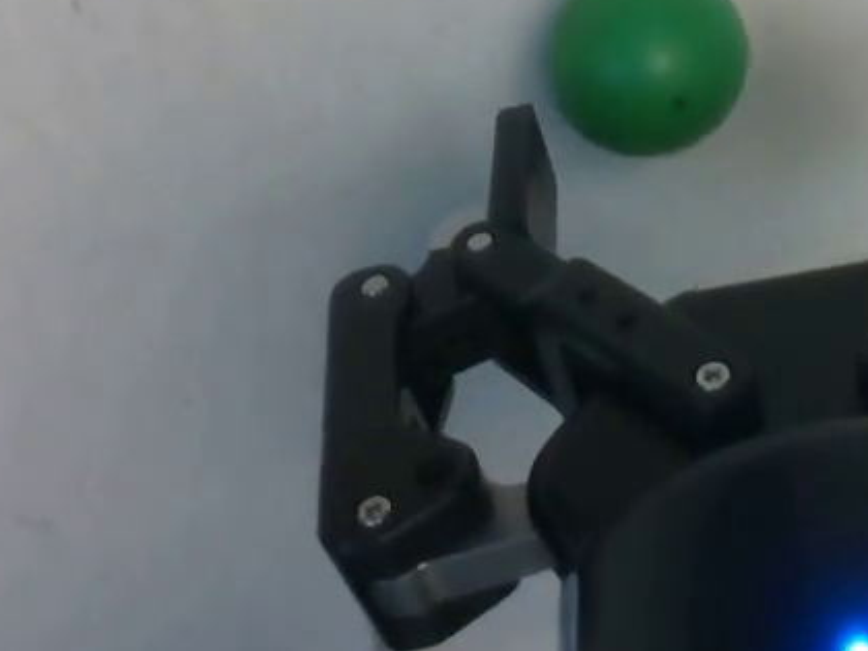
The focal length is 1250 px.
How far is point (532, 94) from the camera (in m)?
0.300
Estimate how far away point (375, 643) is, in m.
0.405
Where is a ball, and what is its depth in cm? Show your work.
Location: (652, 56)
Opposite edges: (551, 85), (745, 26)
Span in pixels = √((745 - 551)² + (85 - 26)²) = 203 px
True span ≈ 4.3 cm
Depth = focal length × true span / span in pixels = 1250 × 4.3 / 203 = 26.5 cm
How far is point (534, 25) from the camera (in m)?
0.290
